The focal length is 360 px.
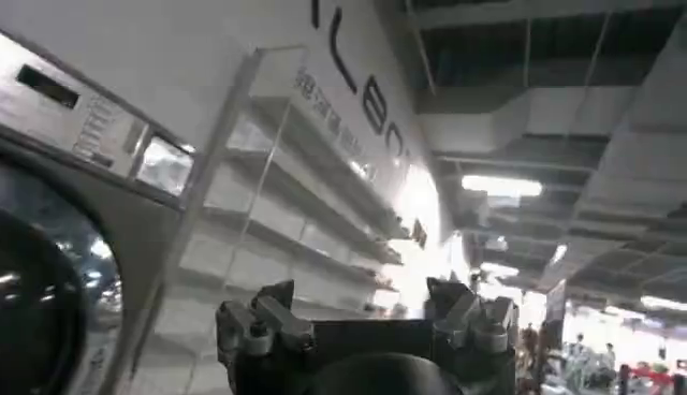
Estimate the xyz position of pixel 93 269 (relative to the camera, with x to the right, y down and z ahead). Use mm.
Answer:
(-432, 111, 599)

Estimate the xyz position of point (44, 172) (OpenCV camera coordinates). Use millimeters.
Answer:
(-428, -45, 496)

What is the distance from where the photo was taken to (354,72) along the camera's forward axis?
3041mm

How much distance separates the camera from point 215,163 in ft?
5.63

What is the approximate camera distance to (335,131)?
286.7 cm

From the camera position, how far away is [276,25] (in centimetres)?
210.2

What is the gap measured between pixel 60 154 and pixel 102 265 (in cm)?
20.8

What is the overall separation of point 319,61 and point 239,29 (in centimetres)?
79.9

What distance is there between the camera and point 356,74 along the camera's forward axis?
3.09 meters

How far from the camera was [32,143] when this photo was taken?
1.555ft

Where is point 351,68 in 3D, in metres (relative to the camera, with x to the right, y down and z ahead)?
(0.032, -1.149, 2.996)

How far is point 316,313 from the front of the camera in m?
2.96

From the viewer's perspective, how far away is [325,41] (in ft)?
8.54

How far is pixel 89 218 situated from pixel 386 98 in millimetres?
3471

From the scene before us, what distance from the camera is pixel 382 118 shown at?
367.5cm
